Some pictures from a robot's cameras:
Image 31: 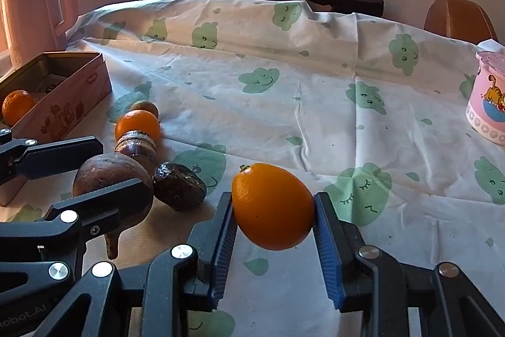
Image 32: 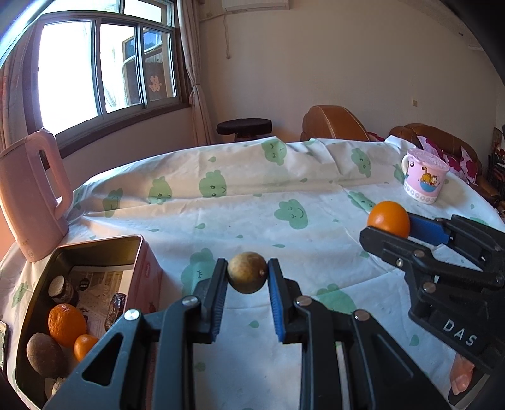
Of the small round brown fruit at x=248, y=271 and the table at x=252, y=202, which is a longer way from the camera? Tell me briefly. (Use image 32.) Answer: The table, it's more distant.
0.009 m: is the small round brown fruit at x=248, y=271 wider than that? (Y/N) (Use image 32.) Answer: Y.
